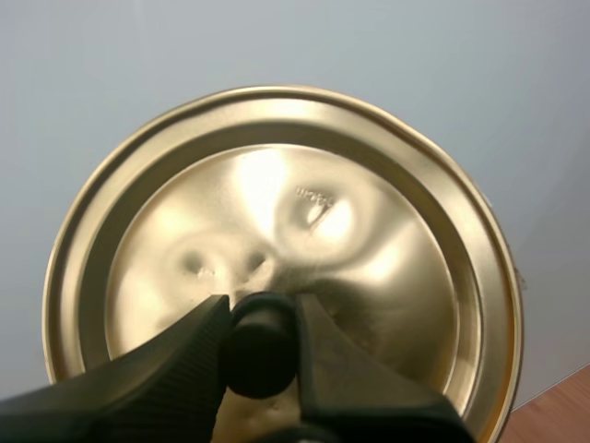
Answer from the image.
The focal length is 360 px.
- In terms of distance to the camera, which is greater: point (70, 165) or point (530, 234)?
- point (530, 234)
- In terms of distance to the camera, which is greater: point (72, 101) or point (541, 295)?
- point (541, 295)
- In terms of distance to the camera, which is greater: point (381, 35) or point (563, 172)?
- point (563, 172)
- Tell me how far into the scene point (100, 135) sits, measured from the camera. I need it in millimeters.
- approximately 297 millimeters
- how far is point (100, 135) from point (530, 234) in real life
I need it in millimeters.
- approximately 489 millimeters
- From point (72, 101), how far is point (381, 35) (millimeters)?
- approximately 266 millimeters
